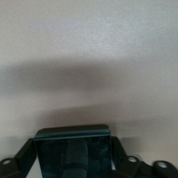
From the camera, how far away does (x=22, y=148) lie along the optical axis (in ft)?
0.411

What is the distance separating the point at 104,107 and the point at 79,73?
4.1cm

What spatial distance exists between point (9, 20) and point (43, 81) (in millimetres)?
60

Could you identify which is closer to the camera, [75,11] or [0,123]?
[75,11]

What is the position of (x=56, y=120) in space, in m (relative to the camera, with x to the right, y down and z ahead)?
(-0.032, 0.031, 0.141)

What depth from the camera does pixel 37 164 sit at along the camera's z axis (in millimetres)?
151

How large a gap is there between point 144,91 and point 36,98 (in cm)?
10.2

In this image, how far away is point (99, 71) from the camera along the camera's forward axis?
13.1 cm

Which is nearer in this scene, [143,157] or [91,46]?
[91,46]

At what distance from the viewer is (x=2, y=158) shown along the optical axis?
14.9cm

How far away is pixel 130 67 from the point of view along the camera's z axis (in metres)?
0.131

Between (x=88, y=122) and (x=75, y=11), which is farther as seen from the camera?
(x=88, y=122)

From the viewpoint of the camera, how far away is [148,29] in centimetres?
12.4

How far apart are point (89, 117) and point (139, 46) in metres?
0.080

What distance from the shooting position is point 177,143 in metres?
0.146

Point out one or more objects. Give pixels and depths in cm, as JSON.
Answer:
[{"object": "black glossy phone", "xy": [71, 133], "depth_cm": 13.0}]

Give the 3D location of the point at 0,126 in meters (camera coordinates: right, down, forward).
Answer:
(-0.091, 0.038, 0.142)

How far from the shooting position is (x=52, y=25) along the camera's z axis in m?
0.123
